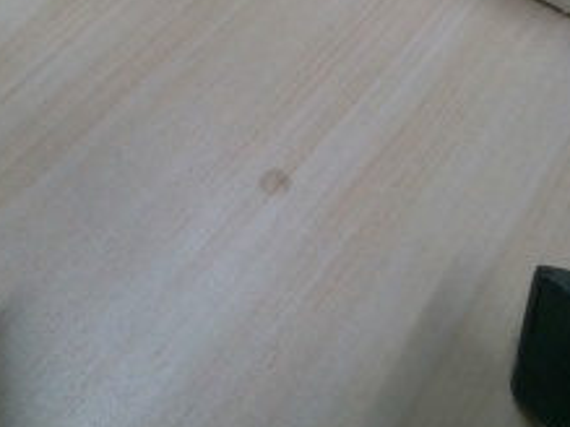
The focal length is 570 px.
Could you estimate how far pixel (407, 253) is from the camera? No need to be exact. About 0.11m.
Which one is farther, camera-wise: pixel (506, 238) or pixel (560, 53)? Pixel (560, 53) is further.
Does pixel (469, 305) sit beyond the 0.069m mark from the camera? yep
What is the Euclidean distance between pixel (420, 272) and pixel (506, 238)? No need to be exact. Close to 0.02m.
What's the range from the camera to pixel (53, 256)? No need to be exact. Depth: 0.10m.
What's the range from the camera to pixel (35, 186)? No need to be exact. I'd say 0.11m.
